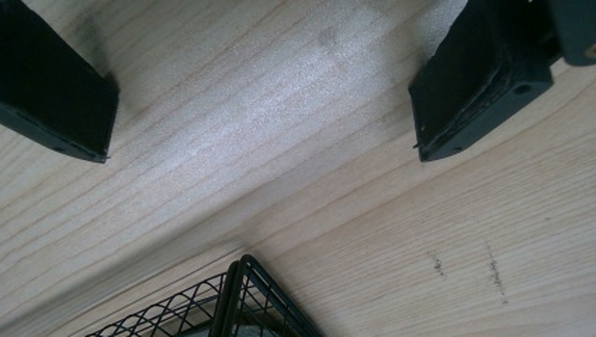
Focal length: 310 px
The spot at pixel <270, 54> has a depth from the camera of 9.2 centimeters.
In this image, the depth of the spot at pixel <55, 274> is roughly 13.1 centimeters.
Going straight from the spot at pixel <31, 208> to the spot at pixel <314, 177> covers 10.8 centimeters.
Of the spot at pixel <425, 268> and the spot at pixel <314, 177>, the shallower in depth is the spot at pixel <314, 177>.
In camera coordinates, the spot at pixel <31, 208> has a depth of 11.6 centimeters.
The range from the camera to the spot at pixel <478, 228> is 12.3 centimeters.
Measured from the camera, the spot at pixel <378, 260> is 13.0 centimeters away.
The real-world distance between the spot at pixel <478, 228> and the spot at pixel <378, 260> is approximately 4.2 centimeters.
